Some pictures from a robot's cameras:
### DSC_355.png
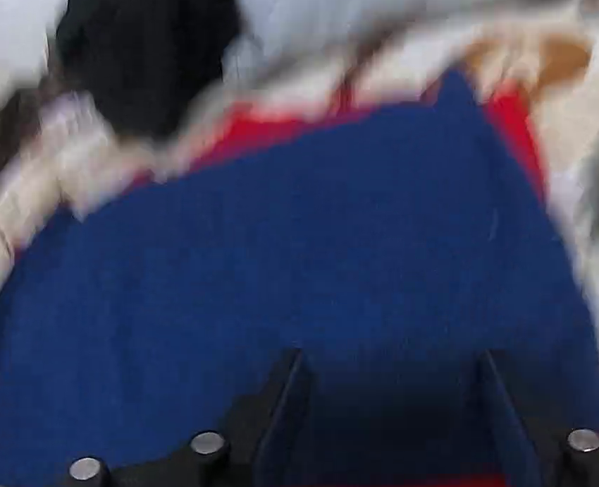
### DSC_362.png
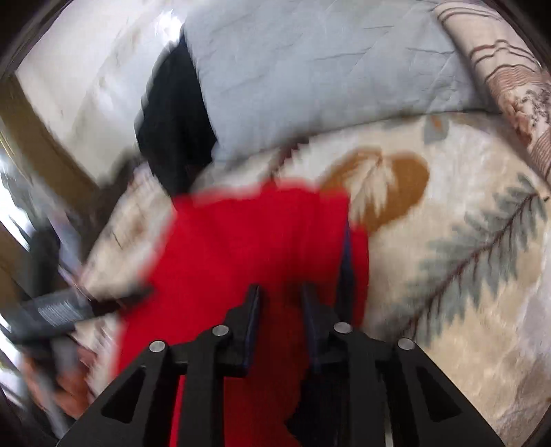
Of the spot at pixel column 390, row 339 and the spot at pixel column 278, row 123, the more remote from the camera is the spot at pixel column 278, row 123.
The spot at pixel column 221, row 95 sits 25.4 centimetres from the camera.
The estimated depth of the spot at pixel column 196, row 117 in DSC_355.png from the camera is 42.8 centimetres.
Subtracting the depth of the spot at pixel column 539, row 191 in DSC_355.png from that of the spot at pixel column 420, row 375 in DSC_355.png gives -2.8 centimetres.
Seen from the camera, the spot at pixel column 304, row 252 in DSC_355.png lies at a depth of 17.6 centimetres.
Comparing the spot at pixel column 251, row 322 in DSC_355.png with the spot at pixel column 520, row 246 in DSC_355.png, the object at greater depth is the spot at pixel column 251, row 322 in DSC_355.png.
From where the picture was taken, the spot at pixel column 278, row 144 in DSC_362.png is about 28.5 centimetres away.
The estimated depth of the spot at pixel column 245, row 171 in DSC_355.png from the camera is 23.6 centimetres.
